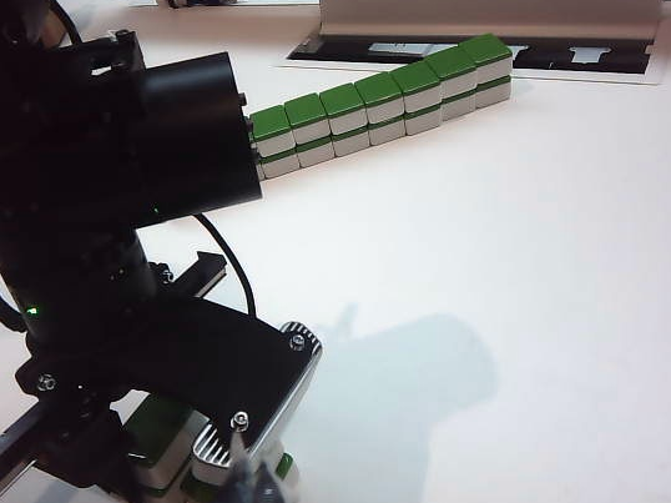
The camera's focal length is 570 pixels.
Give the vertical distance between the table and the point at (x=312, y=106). 0.045 m
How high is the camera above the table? 0.295 m
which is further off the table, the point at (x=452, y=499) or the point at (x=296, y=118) the point at (x=296, y=118)
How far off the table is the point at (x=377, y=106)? 0.038 m
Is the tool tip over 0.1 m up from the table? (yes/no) yes
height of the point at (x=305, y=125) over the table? 0.040 m
